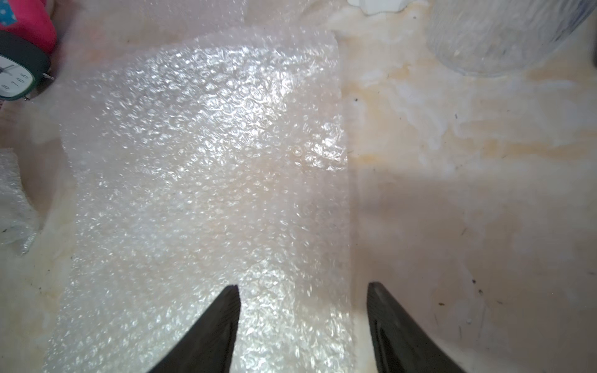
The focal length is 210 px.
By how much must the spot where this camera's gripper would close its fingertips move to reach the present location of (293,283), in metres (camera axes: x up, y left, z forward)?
(-0.021, 0.006, 0.065)

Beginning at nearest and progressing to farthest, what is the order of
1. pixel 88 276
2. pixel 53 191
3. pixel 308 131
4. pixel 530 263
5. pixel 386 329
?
pixel 386 329 → pixel 530 263 → pixel 308 131 → pixel 88 276 → pixel 53 191

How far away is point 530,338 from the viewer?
116 mm

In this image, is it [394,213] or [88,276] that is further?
[88,276]

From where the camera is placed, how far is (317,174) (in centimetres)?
17.5

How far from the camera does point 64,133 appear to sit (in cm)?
30.6

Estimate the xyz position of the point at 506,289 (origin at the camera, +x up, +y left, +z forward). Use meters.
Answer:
(-0.059, -0.123, 0.124)

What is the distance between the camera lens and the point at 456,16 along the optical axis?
6.85 inches

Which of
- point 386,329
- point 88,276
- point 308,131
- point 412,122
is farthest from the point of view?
point 88,276

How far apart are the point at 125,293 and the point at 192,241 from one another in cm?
8.5

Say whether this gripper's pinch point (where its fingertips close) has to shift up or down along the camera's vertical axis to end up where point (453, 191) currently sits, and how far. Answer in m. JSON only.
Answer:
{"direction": "up", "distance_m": 0.045}

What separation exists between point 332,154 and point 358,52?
3.76 inches

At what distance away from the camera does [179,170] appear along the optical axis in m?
0.22

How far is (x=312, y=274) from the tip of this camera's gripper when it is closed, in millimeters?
65

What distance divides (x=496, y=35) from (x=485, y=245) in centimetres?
15.0

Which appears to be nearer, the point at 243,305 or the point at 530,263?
the point at 530,263

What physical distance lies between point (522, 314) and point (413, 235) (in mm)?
67

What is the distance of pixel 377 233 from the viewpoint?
0.499 ft

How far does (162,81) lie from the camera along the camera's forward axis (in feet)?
0.87

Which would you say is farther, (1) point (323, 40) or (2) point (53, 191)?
(2) point (53, 191)

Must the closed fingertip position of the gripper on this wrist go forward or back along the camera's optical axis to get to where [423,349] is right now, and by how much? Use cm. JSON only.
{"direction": "back", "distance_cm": 3.3}

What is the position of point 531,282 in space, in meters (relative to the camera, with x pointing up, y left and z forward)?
(-0.054, -0.136, 0.122)

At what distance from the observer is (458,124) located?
6.05 inches

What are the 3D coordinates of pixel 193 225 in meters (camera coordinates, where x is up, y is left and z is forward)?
(-0.037, 0.101, 0.198)

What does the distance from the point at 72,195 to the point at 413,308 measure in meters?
0.39

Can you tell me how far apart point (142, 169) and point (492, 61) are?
0.34 metres

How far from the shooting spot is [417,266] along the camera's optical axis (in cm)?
14.0
